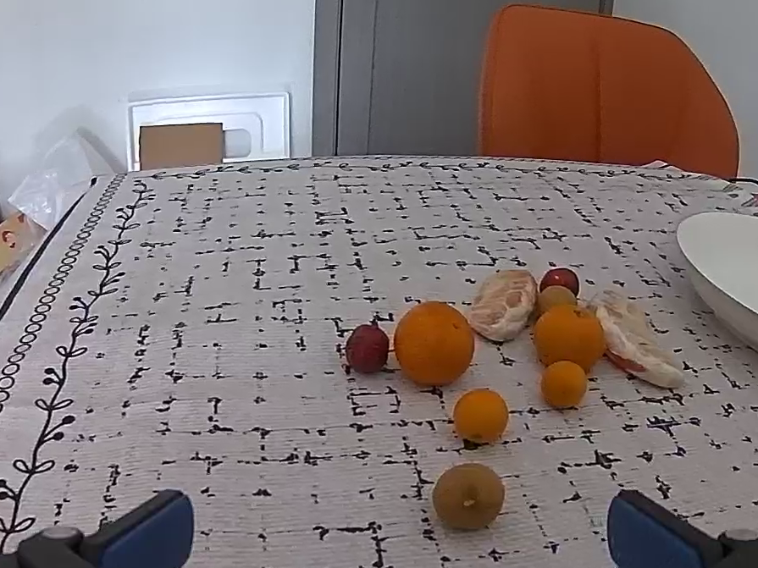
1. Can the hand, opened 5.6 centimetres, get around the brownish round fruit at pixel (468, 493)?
Yes
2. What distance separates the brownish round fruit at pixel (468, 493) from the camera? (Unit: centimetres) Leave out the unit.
23.3
